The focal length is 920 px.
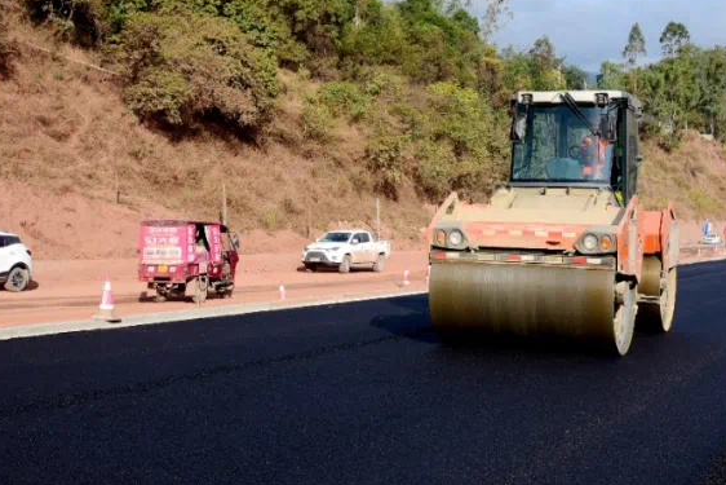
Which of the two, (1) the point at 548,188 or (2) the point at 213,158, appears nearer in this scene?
(1) the point at 548,188

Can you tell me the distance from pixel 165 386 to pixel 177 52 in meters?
26.7

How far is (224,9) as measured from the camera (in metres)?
36.6

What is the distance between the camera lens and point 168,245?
783 inches

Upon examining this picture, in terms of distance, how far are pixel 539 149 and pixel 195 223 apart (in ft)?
31.3

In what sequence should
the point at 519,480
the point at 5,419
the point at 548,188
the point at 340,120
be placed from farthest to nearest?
the point at 340,120 > the point at 548,188 > the point at 5,419 > the point at 519,480

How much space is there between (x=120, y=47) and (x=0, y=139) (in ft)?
23.8

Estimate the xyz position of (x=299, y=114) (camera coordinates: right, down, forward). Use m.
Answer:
(-2.83, -5.74, 41.12)

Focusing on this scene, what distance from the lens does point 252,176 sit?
3656cm

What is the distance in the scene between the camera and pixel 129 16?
35269 mm

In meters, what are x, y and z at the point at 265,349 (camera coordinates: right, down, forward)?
(-1.26, 1.39, 12.36)

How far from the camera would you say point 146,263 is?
65.5 ft

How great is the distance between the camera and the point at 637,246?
11.7 meters

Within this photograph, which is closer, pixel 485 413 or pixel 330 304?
pixel 485 413

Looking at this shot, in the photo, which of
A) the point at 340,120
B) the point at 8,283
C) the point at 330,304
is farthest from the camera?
the point at 340,120

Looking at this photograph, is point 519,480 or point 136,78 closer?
point 519,480

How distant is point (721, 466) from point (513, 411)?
2109 mm

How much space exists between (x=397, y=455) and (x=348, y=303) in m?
12.5

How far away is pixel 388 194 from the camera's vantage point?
138 feet

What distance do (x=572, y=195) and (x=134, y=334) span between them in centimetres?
691

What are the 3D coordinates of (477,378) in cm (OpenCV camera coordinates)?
(127, 148, 1019)

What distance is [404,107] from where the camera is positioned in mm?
43692

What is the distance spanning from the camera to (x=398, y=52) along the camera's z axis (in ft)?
162
